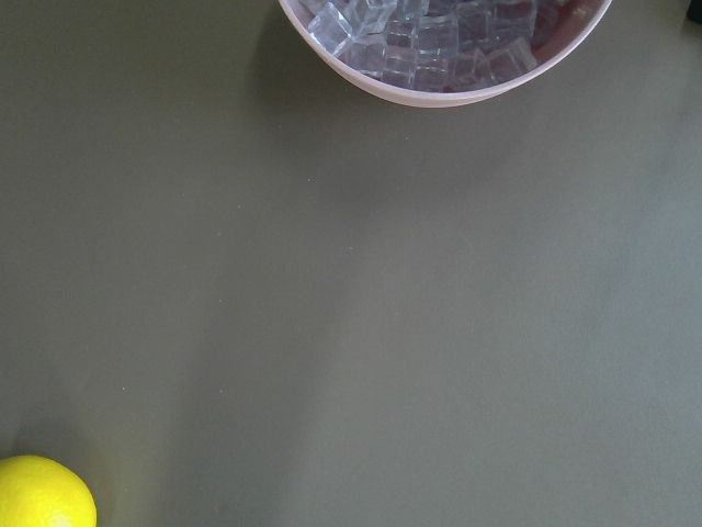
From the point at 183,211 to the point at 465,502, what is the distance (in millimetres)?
287

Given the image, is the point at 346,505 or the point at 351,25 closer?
the point at 351,25

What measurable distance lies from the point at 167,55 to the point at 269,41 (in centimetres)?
7.5

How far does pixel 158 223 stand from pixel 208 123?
0.08m

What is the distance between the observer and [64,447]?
1.201ft

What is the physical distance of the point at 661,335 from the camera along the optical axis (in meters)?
0.35

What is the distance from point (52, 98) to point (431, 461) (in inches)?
14.96

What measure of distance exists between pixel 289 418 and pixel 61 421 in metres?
0.17

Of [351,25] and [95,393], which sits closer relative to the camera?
[351,25]

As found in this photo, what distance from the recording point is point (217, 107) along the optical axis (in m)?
0.37

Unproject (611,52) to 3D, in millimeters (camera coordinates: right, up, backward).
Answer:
(183, 148, -358)

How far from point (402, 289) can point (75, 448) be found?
0.26m

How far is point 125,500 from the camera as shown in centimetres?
36.4

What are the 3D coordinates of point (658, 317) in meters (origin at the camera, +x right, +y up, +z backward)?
(0.213, -0.039, -0.352)

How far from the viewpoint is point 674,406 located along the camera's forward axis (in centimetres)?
35.1

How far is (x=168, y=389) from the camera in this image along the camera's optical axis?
364mm

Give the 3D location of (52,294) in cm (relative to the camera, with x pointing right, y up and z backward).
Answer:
(-21.9, -2.4, -36.9)

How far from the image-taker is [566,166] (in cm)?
35.7

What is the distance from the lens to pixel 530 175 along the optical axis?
1.174ft

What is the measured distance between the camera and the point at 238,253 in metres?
0.36
